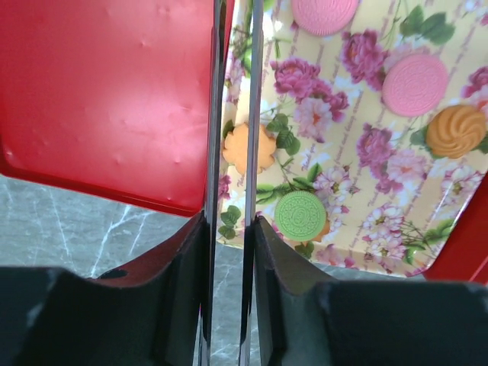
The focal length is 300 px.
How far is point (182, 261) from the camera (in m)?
0.086
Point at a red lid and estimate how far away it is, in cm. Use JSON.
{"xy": [114, 91], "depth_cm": 24.8}
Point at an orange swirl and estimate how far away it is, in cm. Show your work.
Pixel: (456, 131)
Endpoints: (443, 109), (469, 151)
Size in pixels = √((469 - 443)² + (151 - 109)²) = 49 px
Real size ≈ 3.9 cm
Distance = focal length · real size / size in pixels = 300 · 3.9 / 49 = 23.9 cm
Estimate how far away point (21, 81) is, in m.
0.250
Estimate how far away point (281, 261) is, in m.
0.087
